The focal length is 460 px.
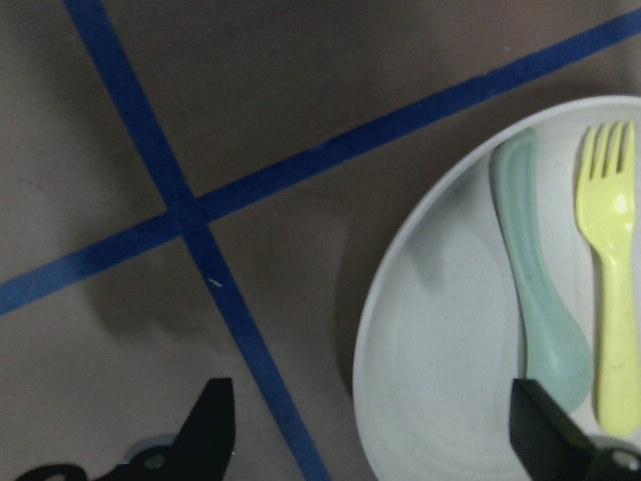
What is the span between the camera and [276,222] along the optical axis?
6.79 inches

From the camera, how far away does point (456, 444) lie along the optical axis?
0.22m

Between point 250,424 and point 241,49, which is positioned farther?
point 250,424

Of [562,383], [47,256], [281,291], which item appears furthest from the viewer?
[562,383]

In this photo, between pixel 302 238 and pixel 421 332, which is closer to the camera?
pixel 302 238

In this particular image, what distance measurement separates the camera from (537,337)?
209 millimetres

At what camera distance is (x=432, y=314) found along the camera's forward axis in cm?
19.8

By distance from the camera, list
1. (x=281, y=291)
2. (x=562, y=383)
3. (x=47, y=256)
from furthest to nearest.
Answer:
(x=562, y=383) → (x=281, y=291) → (x=47, y=256)

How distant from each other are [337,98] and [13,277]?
0.411 feet

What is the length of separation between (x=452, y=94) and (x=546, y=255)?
0.269ft

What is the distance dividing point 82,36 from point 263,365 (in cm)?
13.1

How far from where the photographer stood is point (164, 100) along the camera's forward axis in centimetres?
15.2

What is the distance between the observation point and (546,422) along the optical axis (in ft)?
0.40

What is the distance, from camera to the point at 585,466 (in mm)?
107

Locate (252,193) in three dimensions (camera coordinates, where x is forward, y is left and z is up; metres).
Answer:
(0.168, 0.026, 0.017)

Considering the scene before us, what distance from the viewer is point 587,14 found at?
0.19 metres

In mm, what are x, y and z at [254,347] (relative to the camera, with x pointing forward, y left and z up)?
(183, 28, -42)

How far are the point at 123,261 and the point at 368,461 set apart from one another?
0.13 m

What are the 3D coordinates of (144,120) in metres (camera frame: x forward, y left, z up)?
(0.152, 0.059, 0.039)

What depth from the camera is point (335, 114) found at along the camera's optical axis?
16.9 centimetres

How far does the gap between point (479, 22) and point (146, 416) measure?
0.20 m

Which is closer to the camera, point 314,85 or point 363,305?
point 314,85

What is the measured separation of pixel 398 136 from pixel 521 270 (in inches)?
3.15
